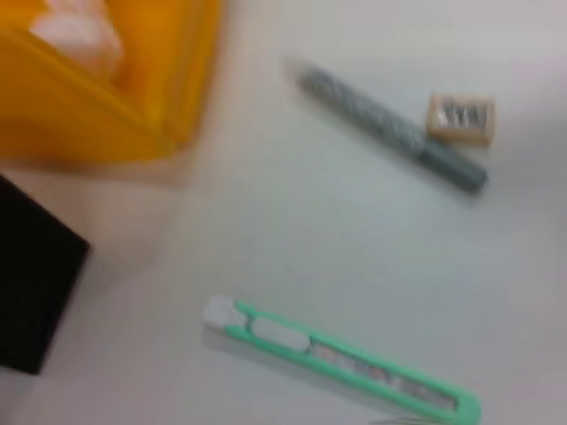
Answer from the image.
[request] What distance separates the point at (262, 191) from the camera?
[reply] The z-distance from the camera to the point at (262, 191) is 28.5 centimeters.
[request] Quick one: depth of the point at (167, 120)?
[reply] The point at (167, 120) lies at roughly 25.1 centimeters from the camera.
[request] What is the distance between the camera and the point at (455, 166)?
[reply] Measured from the camera, the point at (455, 166) is 26.3 centimeters away.
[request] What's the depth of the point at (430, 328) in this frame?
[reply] From the viewpoint of this photo, the point at (430, 328) is 24.3 centimeters away.
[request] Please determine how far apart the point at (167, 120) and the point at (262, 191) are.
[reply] Straight-line distance, the point at (167, 120) to the point at (262, 191): 6.3 centimeters.
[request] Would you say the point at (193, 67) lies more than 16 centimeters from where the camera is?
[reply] Yep.
